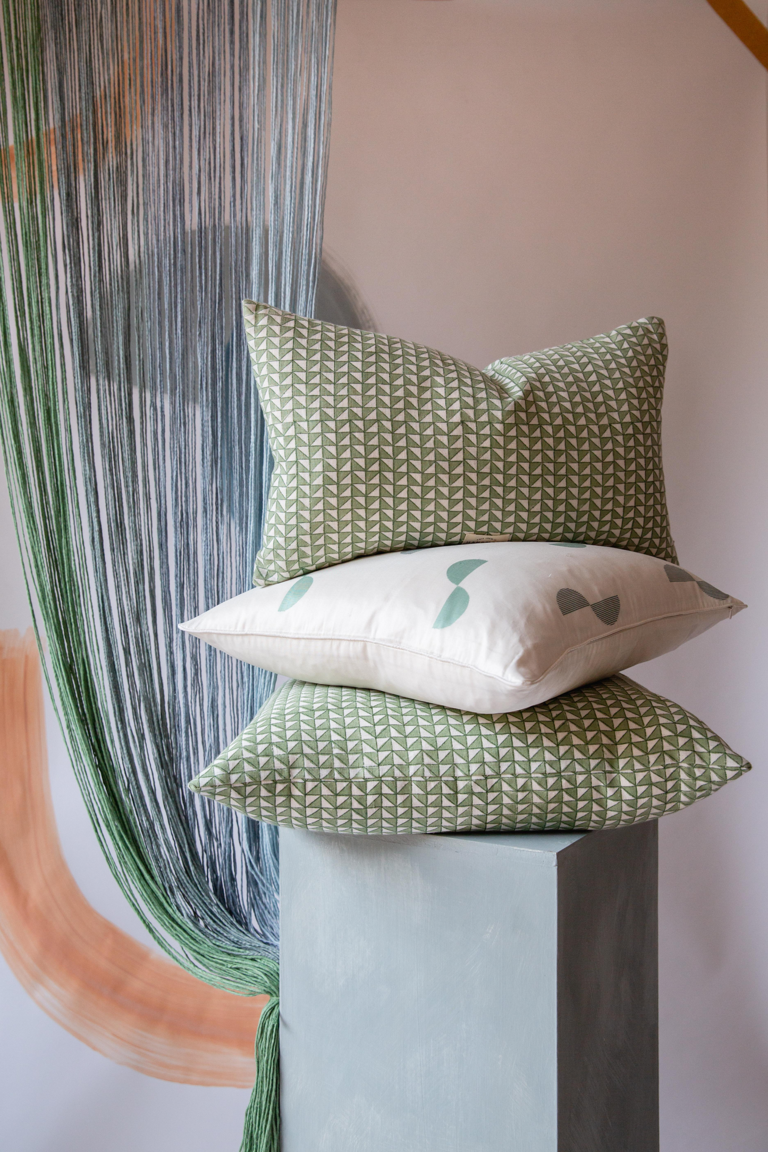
- max dimension of the green patterned cushion at pixel (x=466, y=763): 47.0 cm
- the green patterned cushion at pixel (x=466, y=763) z distance from camera: 89.0 cm
- true length of the cream cushion at pixel (x=471, y=621): 49.1 cm
